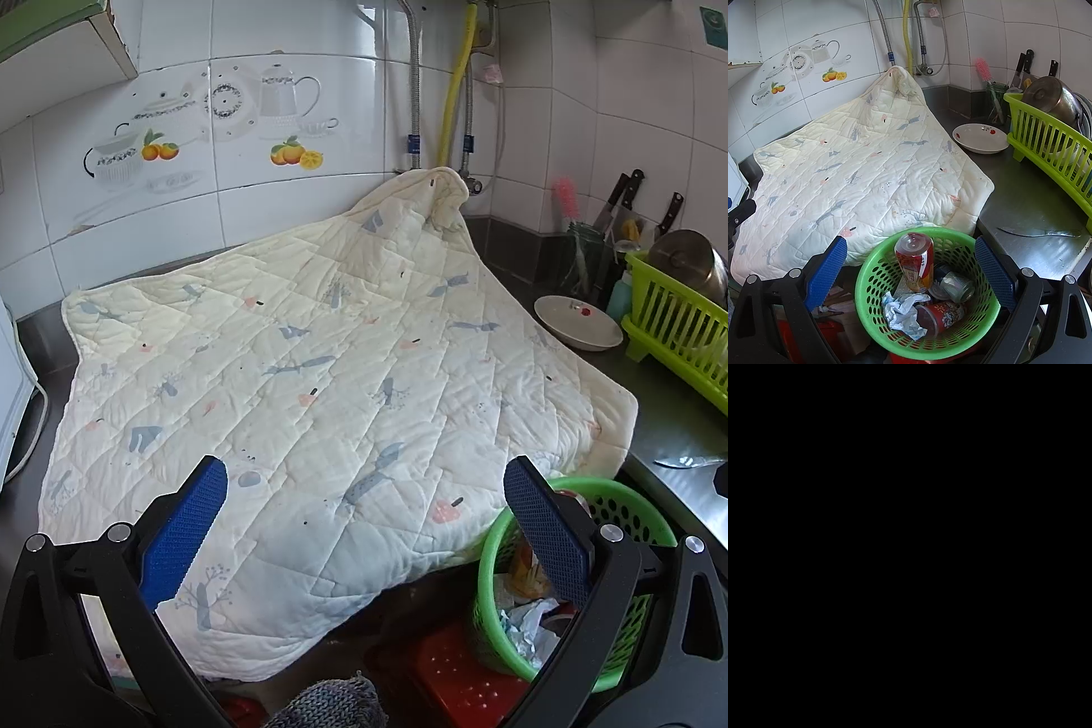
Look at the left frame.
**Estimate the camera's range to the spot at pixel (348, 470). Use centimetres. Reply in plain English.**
From the viewpoint of this photo, the spot at pixel (348, 470) is 33.2 cm away.

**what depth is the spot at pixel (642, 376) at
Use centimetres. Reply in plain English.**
By my estimate, the spot at pixel (642, 376) is 45.7 cm from the camera.

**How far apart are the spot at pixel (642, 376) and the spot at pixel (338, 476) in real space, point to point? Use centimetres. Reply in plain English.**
The vector from the spot at pixel (642, 376) to the spot at pixel (338, 476) has a length of 53.3 cm.

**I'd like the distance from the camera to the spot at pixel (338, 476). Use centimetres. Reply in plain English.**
The spot at pixel (338, 476) lies at roughly 32.5 cm from the camera.

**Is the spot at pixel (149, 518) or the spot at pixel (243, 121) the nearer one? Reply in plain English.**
Of the spot at pixel (149, 518) and the spot at pixel (243, 121), the lower depth value goes to the spot at pixel (149, 518).

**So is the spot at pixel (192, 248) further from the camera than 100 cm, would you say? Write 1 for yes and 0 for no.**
0

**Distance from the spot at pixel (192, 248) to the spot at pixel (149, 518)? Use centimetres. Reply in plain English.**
The real-world distance between the spot at pixel (149, 518) and the spot at pixel (192, 248) is approximately 57.7 cm.

